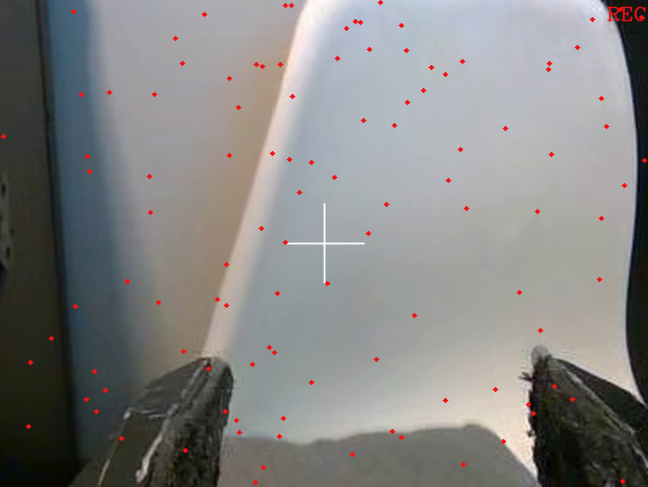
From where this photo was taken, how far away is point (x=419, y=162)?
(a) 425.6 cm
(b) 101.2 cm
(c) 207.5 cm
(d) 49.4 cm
(d)
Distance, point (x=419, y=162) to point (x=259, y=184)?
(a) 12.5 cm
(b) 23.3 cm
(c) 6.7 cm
(a)
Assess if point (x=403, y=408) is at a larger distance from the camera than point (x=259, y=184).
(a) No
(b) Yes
(b)
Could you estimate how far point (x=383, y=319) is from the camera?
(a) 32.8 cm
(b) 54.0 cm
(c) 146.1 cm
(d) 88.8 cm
(b)
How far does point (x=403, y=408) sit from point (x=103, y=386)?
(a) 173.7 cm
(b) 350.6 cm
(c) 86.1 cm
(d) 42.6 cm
(d)
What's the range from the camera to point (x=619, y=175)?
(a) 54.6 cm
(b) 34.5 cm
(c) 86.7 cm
(a)
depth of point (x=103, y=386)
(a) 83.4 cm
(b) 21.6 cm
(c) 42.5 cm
(a)
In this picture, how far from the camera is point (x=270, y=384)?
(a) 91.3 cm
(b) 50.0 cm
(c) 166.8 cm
(b)
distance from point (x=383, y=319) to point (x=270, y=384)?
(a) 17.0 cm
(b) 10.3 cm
(b)
